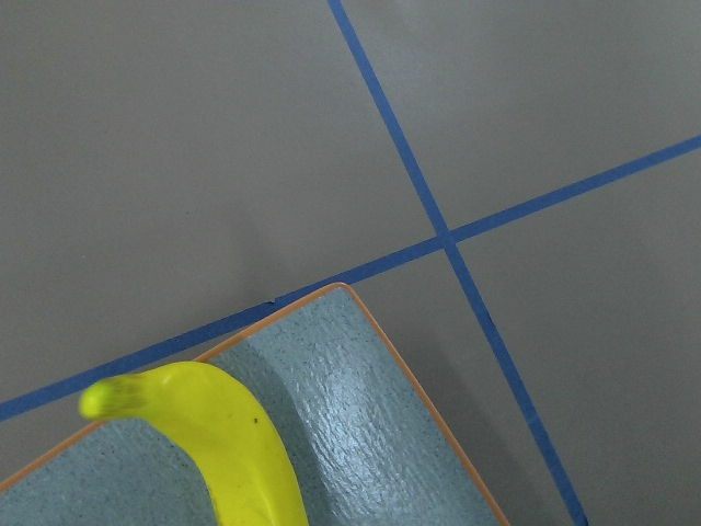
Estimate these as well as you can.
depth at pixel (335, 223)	14.4 in.
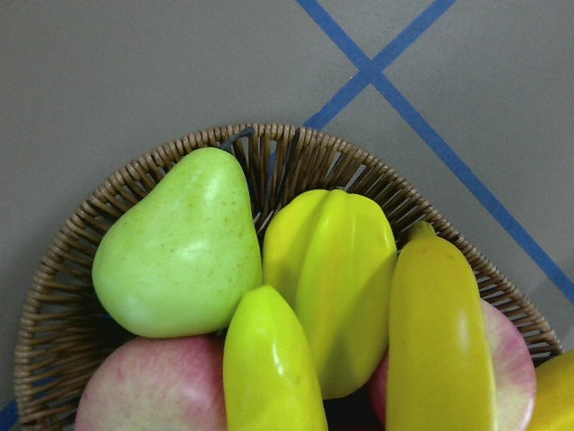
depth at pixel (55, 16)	9.3 in.
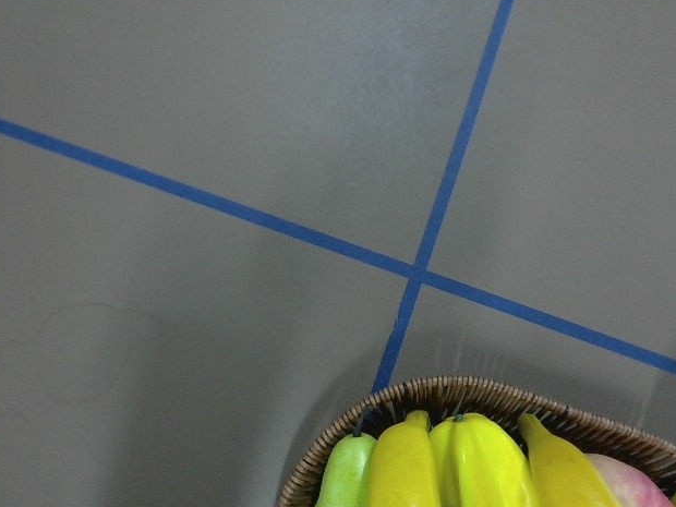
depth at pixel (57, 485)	12.8 in.
